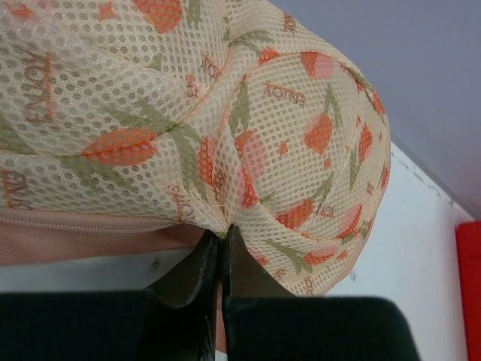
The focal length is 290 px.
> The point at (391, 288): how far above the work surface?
0.0 centimeters
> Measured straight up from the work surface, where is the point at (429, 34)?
7.3 centimeters
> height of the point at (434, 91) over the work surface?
5.1 centimeters
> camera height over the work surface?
14.8 centimeters
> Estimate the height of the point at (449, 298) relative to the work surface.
0.0 centimeters
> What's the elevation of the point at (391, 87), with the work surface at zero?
2.3 centimeters
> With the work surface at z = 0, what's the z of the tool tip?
2.2 centimeters
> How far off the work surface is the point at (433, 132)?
2.4 centimeters
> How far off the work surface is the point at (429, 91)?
4.7 centimeters
